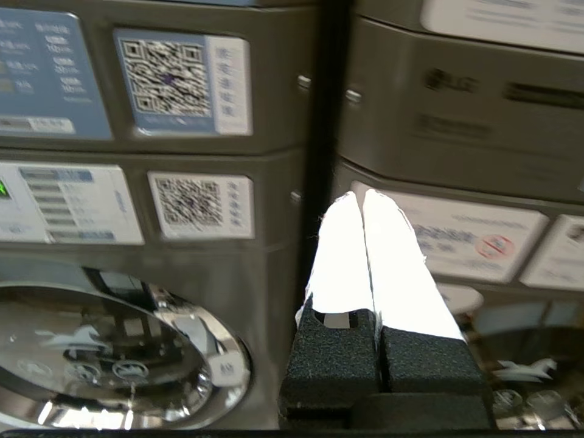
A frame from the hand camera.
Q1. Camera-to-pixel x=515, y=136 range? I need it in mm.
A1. Close to 325 millimetres.

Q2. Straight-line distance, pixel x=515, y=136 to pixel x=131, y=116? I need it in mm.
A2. Around 343 millimetres.

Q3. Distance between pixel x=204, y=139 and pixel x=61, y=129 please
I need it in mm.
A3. Around 127 millimetres.

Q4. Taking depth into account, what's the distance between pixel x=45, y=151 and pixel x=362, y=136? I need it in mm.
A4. The distance is about 301 millimetres.

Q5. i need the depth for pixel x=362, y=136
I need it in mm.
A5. I'd say 360 millimetres.

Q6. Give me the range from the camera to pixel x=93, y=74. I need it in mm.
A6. Roughly 343 millimetres from the viewpoint.

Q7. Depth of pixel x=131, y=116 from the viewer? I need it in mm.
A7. About 370 millimetres from the camera.

